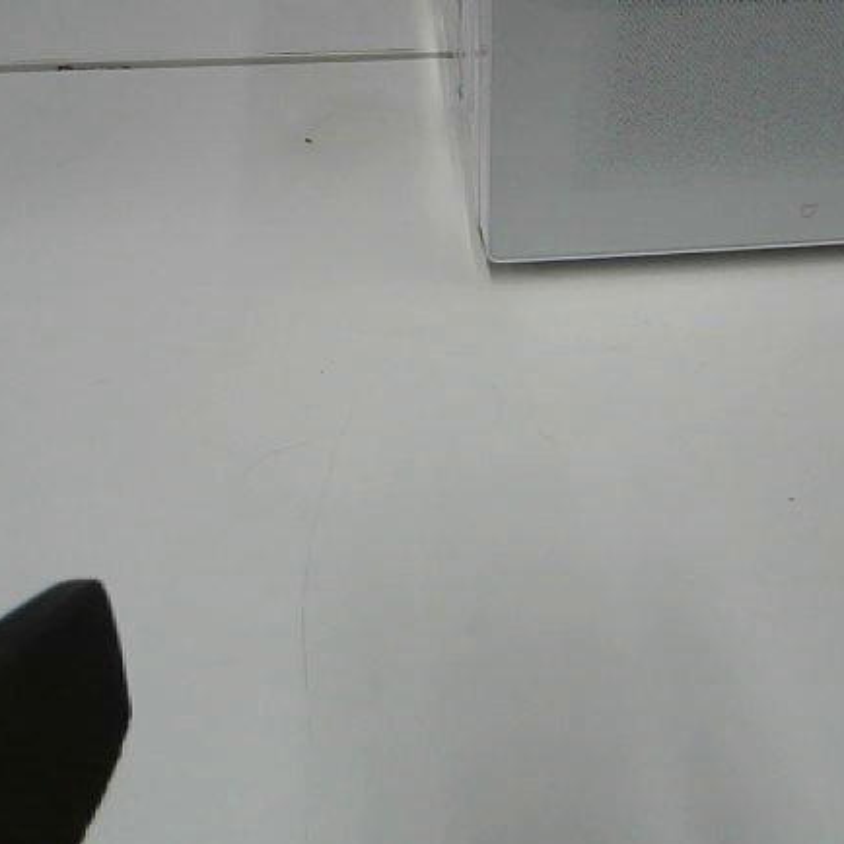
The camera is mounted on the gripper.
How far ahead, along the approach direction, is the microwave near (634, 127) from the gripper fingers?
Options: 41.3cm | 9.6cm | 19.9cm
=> 41.3cm
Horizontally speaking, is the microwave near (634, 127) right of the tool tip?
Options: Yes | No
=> Yes
